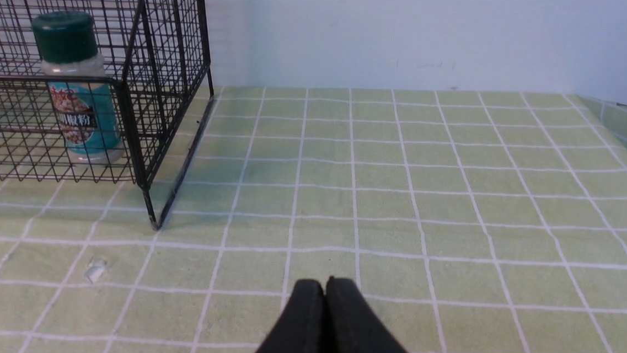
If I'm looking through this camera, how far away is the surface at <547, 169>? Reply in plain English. Estimated at 0.440 meters.
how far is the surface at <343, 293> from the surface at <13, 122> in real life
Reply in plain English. The distance is about 0.488 meters.
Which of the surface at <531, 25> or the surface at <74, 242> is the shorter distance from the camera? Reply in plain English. The surface at <74, 242>, I think.
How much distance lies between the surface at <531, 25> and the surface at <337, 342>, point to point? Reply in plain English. 0.521 meters or so.
